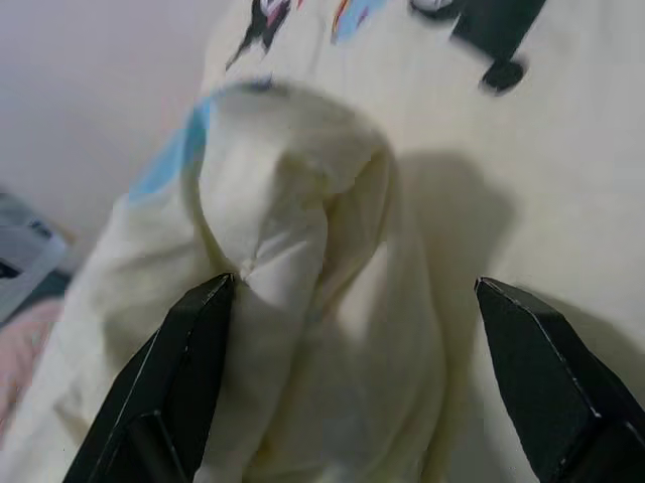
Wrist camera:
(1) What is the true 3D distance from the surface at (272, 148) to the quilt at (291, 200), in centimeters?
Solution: 1.3
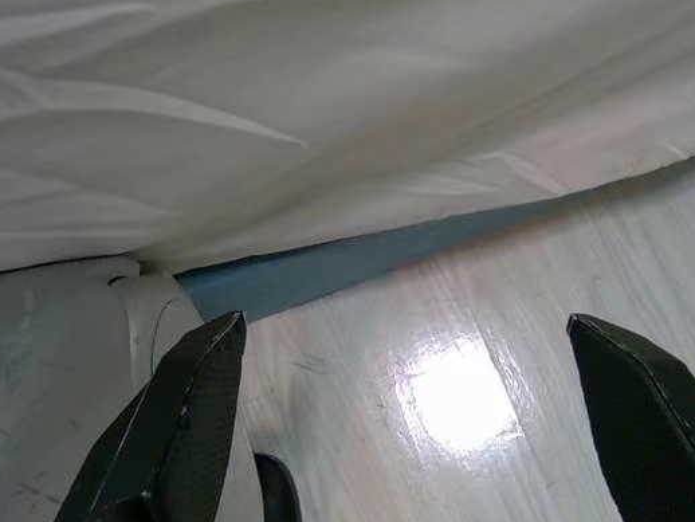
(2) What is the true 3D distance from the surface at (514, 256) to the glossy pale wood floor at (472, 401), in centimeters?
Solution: 14.3
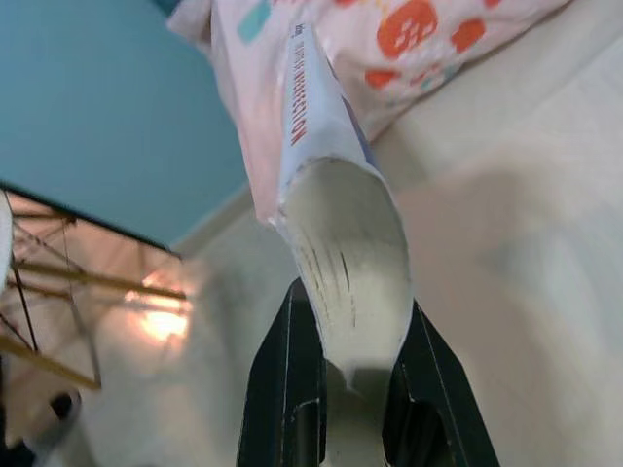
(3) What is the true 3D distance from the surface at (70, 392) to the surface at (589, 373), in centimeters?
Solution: 123.3
